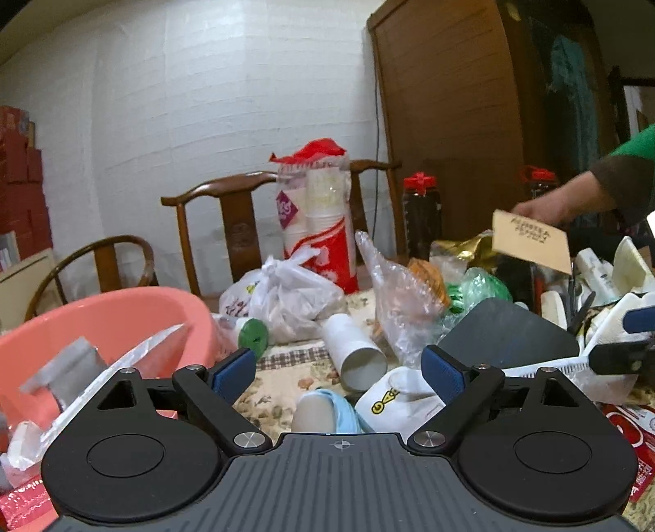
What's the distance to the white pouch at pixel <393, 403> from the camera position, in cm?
Roughly 18.0 cm.
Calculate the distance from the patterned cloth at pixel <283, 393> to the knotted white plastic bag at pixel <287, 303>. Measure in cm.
I'd say 12.3 cm.
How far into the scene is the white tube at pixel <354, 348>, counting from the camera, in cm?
Close to 23.6 cm.
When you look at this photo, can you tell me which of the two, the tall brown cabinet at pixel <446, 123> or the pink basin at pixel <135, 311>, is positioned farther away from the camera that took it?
I'd go with the tall brown cabinet.
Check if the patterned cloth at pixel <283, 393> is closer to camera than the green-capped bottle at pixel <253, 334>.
yes
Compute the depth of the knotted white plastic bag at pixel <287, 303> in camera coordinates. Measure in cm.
I'd say 36.3 cm.
